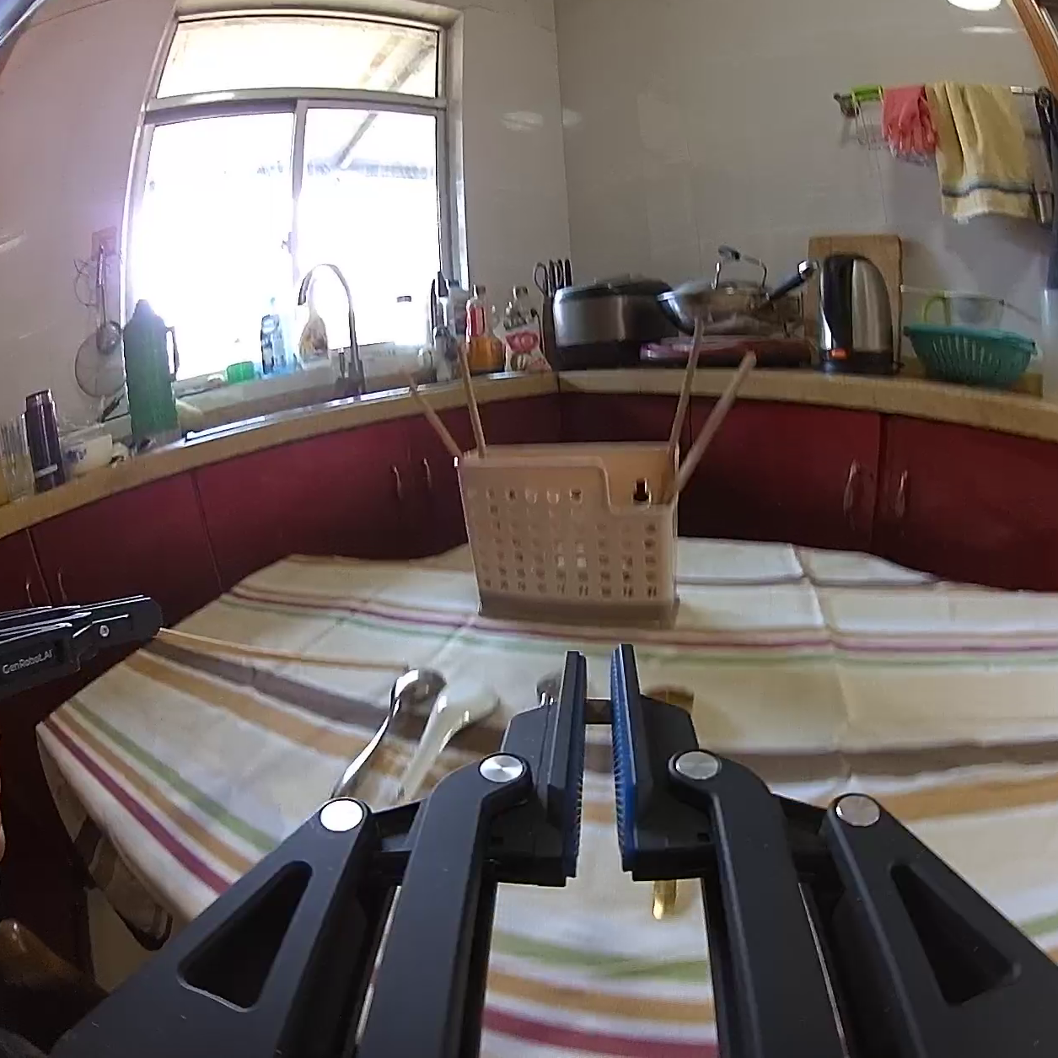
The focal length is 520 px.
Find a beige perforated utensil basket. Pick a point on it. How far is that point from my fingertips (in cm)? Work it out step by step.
Where the fingertips would meet: pixel (598, 681), depth ≈ 12.9 cm
Beige perforated utensil basket: pixel (566, 545), depth ≈ 43.0 cm
Forward = object depth - fingertip depth = 43.0 - 12.9 = 30.1 cm
Right of the fingertips ≈ -2.4 cm
Down from the fingertips ≈ -3.1 cm
Distance = sqrt(forward^2 + right^2 + down^2) = sqrt(30.1^2 + (-2.4)^2 + (-3.1)^2) = 30.4 cm
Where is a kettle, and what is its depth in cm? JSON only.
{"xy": [856, 333], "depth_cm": 77.8}
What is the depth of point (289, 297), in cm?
119.3
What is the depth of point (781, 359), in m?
1.015
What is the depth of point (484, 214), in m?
1.498
